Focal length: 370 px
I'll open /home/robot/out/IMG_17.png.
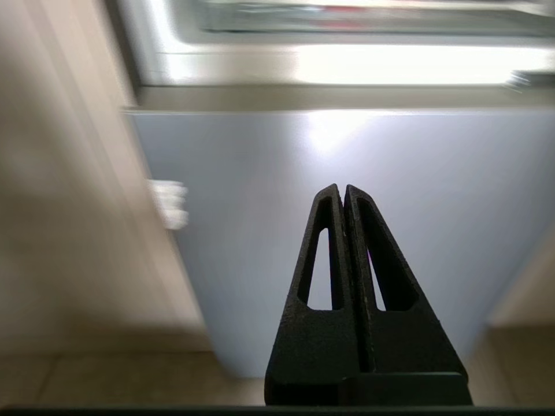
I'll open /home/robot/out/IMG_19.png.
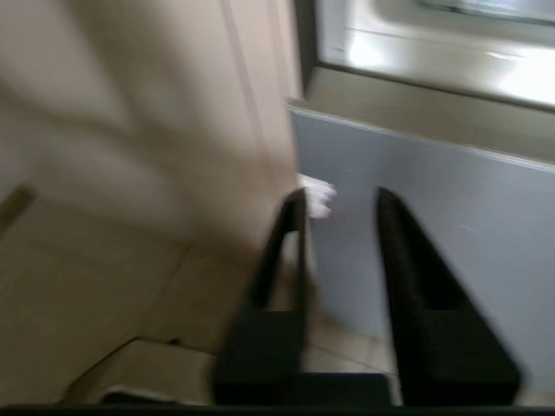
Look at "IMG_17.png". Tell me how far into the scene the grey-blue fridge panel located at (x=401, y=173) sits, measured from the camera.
49.9 centimetres

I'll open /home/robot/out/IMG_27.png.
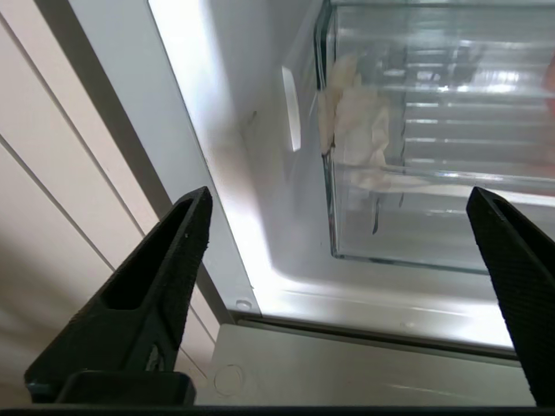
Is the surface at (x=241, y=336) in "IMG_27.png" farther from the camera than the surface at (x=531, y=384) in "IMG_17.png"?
no

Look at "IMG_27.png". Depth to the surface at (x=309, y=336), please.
25.4 centimetres

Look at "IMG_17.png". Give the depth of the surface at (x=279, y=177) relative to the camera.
49.0 centimetres

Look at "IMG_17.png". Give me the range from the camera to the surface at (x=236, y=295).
66.9 centimetres

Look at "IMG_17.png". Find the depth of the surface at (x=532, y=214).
56.8 centimetres

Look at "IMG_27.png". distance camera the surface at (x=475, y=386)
21.9 centimetres

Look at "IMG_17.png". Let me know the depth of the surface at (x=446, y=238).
60.2 centimetres

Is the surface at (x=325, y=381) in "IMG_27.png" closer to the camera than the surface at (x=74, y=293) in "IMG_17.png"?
yes

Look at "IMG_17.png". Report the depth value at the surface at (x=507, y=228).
59.0 centimetres

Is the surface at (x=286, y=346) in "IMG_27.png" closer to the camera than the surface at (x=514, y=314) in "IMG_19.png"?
yes

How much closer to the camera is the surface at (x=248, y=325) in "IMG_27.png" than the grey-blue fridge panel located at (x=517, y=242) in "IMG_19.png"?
11.7 centimetres

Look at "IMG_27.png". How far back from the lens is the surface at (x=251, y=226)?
21.0 centimetres

